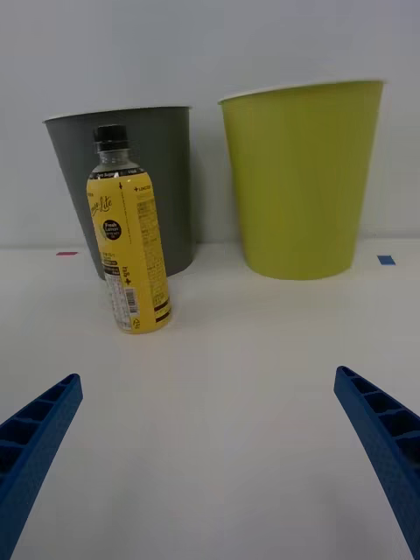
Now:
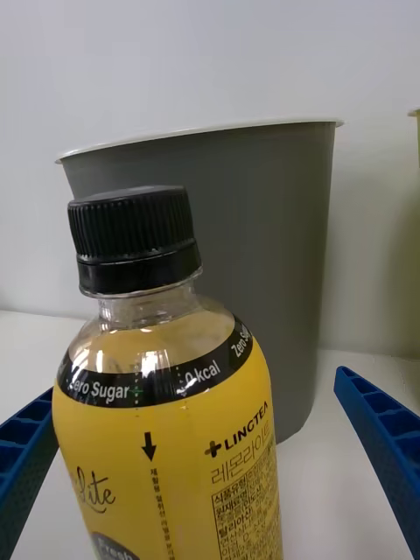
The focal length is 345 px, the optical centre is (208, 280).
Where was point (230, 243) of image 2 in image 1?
[138, 161]
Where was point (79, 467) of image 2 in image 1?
[101, 196]
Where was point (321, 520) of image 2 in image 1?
[187, 290]
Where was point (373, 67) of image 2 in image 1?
[211, 77]
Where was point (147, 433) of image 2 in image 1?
[119, 182]
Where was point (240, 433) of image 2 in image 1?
[142, 188]
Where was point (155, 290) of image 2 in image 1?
[117, 151]
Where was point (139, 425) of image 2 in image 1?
[117, 180]
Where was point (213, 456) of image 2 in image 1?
[136, 191]
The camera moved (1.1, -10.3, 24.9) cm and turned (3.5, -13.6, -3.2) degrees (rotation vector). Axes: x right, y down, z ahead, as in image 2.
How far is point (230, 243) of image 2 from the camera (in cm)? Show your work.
Same point in image 1: (138, 161)
Lens distortion: small
With the camera's turn undone = (138, 161) rotated by (-3.5, 13.6, 3.2) degrees = (227, 185)
Disparity in y = 185 - 243 = -58 px
Pixels from centre = 185 - 280 = -95 px
Depth = (focal length * move down - pixels from centre * move ahead) / disparity = (345 * (-10.3) - (-95) * 24.9) / (-58) = (-3553.5 - (-2365.5)) / (-58) = -1188 / (-58) = 20.5 cm
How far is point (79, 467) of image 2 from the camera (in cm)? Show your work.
Same point in image 1: (101, 196)
Lens distortion: small
With the camera's turn undone = (101, 196) rotated by (-3.5, 13.6, 3.2) degrees = (191, 218)
Disparity in y = 218 - 467 = -249 px
Pixels from centre = 218 - 280 = -62 px
Depth = (focal length * move down - pixels from centre * move ahead) / disparity = (345 * (-10.3) - (-62) * 24.9) / (-249) = (-3553.5 - (-1543.8)) / (-249) = -2009.7 / (-249) = 8.1 cm
